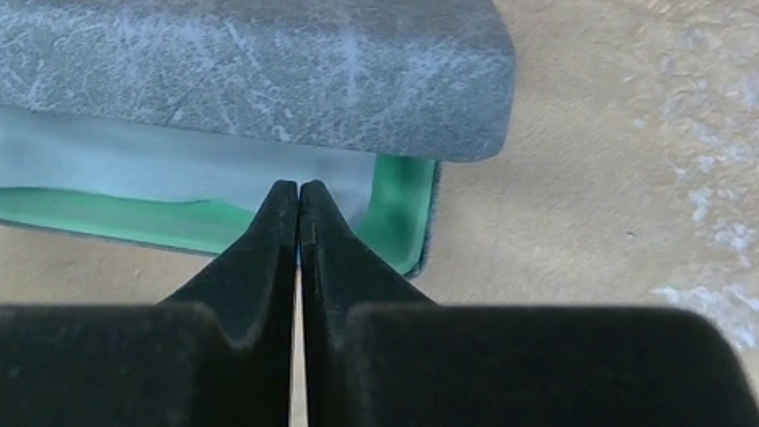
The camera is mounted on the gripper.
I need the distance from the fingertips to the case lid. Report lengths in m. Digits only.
0.07
